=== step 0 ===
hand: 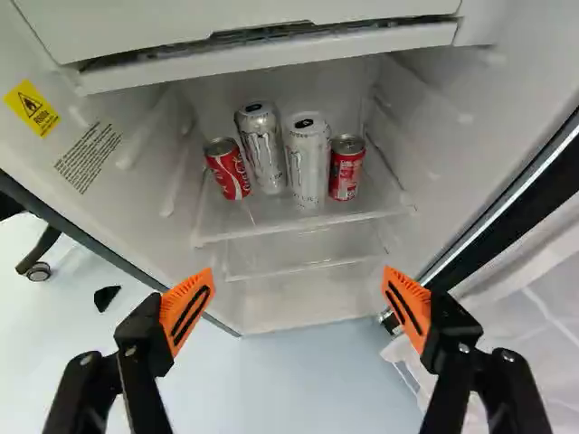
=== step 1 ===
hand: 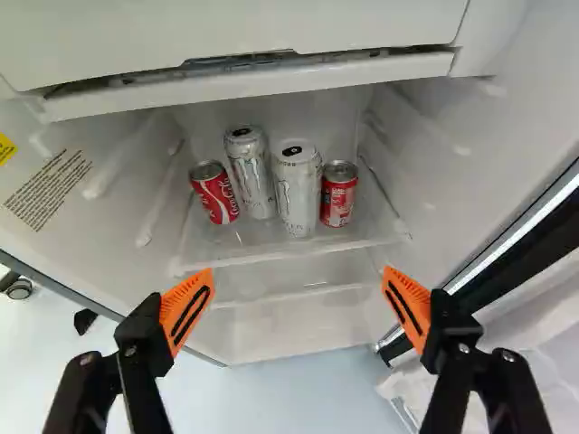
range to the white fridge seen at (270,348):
23.6 inches
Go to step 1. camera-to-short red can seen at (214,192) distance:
13.4 inches
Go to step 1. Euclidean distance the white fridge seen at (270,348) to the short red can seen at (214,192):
18.7 inches
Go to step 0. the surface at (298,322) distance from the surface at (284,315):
1.9 inches
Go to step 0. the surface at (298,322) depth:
25.0 inches
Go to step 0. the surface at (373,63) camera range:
16.7 inches
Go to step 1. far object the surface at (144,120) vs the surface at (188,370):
The surface at (188,370)
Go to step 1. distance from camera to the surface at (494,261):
9.1 inches
